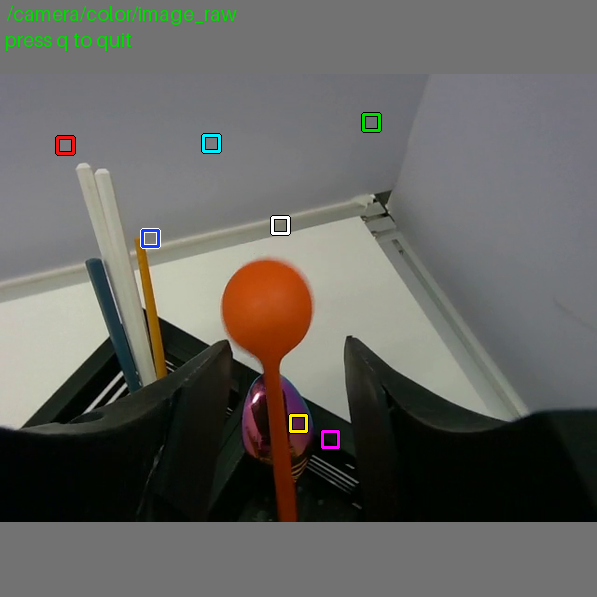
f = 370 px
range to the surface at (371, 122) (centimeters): 40.6
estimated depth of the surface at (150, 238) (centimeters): 41.9
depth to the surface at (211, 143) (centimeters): 35.7
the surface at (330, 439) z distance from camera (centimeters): 18.0
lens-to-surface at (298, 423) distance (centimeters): 17.0
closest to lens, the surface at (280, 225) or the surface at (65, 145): surface at (65, 145)
